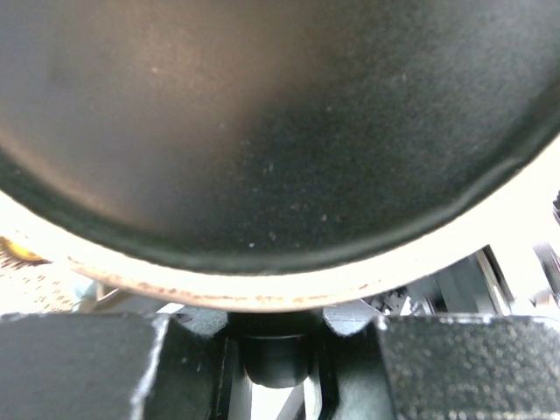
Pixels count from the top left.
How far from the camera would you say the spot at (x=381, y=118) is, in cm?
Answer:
6.1 cm.
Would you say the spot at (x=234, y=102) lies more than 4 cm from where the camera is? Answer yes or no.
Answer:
Yes.
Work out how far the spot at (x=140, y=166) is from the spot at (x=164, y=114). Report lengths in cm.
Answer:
1.1 cm.
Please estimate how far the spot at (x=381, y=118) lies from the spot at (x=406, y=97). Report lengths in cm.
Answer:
0.6 cm.
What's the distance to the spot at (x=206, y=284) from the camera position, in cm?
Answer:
6.2 cm.
